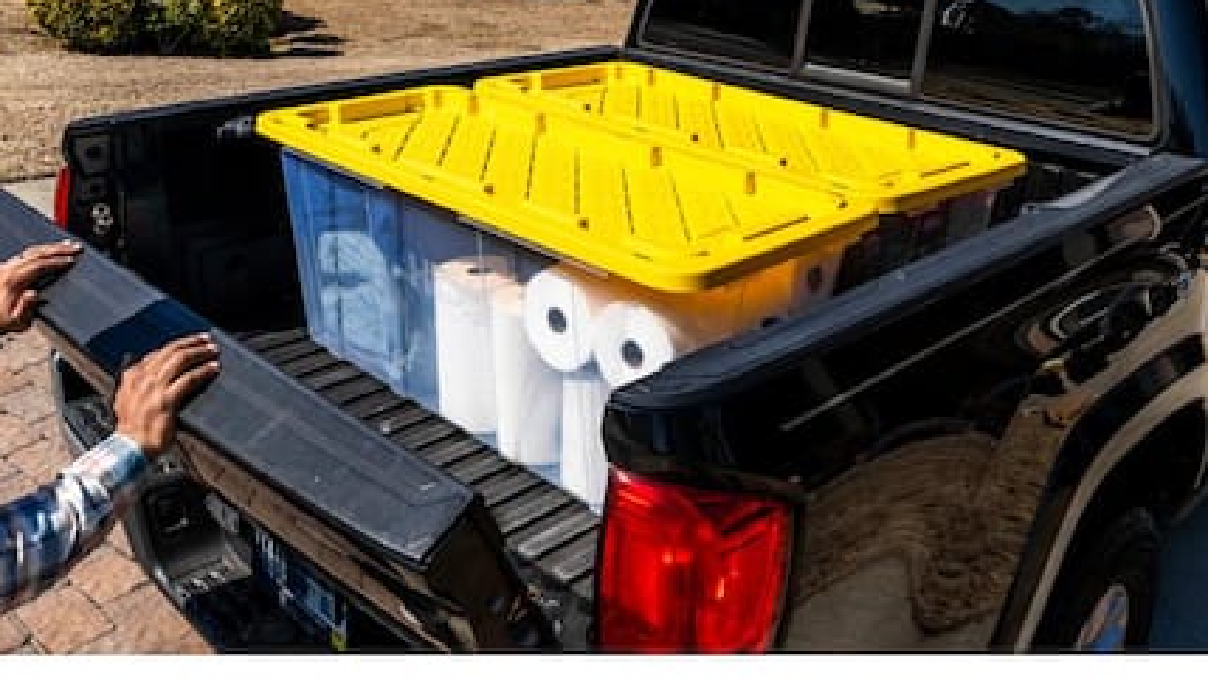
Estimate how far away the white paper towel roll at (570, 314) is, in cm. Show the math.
Opposite edges: (562, 268), (562, 373)
Physical span ≈ 20.6 cm
Apparent span = 373 − 268 = 105 px
Focal length ≈ 1180 px
Depth = focal length × physical span / apparent span = 1180 × 20.6 / 105 = 231.5 cm
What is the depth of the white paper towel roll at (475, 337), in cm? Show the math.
Opposite edges: (472, 256), (472, 434)
Physical span ≈ 39.0 cm
Apparent span = 434 − 256 = 178 px
Depth = focal length × physical span / apparent span = 1180 × 39.0 / 178 = 258.5 cm
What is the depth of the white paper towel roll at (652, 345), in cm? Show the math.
Opposite edges: (607, 385), (692, 334)
Physical span ≈ 18.3 cm
Apparent span = √((692 − 607)² + (385 − 334)²) = 99 px
Depth = focal length × physical span / apparent span = 1180 × 18.3 / 99 = 218.1 cm
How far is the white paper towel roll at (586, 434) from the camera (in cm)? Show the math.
Opposite edges: (592, 373), (590, 509)
Physical span ≈ 27.2 cm
Apparent span = √((592 − 590)² + (509 − 373)²) = 136 px
Depth = focal length × physical span / apparent span = 1180 × 27.2 / 136 = 236.0 cm
